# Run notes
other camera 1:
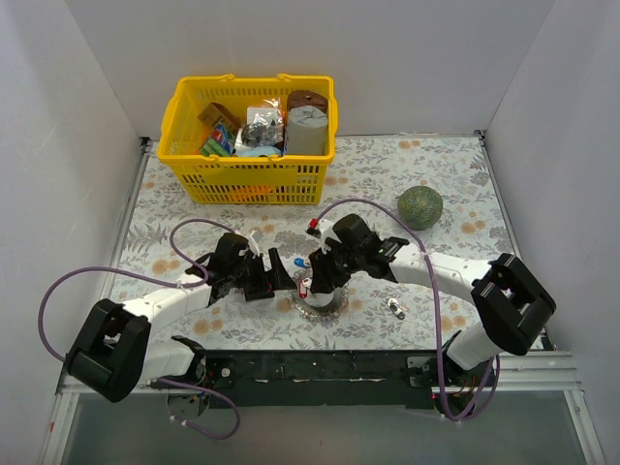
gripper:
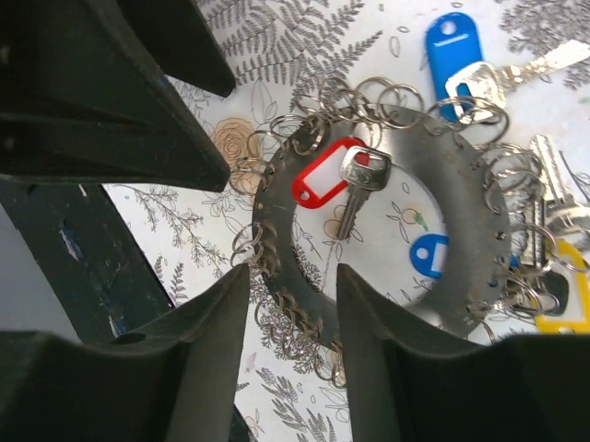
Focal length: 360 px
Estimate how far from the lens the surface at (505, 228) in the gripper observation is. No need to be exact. 167 mm
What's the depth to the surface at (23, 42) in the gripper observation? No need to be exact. 100 mm
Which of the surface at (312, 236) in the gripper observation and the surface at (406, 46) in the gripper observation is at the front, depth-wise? The surface at (406, 46) in the gripper observation
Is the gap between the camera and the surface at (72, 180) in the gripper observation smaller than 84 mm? No
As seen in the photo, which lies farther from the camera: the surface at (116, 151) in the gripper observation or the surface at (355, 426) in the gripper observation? The surface at (116, 151) in the gripper observation
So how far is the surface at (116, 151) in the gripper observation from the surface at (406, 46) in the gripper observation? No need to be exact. 139 mm
